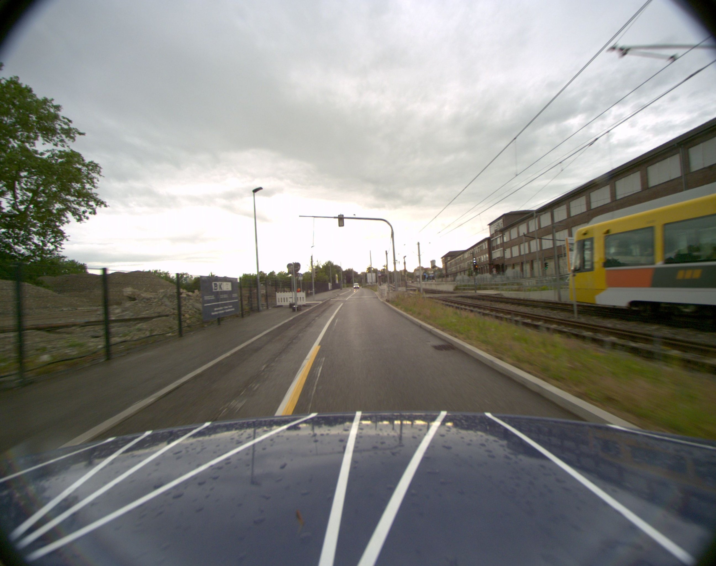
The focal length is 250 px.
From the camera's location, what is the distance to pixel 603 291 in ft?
29.6

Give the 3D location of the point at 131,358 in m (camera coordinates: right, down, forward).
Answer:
(-5.70, 1.82, 6.29)

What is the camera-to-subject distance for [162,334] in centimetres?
899

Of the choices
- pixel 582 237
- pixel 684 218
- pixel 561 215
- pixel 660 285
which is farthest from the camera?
pixel 561 215

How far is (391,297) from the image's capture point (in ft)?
62.0

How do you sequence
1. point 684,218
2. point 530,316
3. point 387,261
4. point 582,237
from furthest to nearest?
point 387,261 > point 530,316 > point 582,237 > point 684,218

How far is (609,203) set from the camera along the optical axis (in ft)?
119

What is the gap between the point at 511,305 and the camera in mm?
15623

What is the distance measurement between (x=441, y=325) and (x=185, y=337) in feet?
29.1

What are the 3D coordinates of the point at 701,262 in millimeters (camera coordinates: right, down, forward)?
(8926, -605, 6561)

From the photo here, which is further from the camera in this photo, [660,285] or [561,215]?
[561,215]

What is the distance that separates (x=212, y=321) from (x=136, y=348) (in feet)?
9.78

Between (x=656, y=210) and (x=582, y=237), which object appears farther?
(x=582, y=237)

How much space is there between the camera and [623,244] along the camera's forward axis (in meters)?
10.3

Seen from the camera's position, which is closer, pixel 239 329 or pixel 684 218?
pixel 684 218

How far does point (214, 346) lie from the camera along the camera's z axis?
711 cm

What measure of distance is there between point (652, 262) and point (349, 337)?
948 centimetres

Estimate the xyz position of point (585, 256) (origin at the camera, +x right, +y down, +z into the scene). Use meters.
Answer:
(8.74, -1.12, 9.74)

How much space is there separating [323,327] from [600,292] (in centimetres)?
1027

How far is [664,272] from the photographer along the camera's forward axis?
23.7 feet

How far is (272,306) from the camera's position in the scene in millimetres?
18834

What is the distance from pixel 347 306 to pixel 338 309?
1.93m

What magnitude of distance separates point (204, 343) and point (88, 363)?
2.41 meters
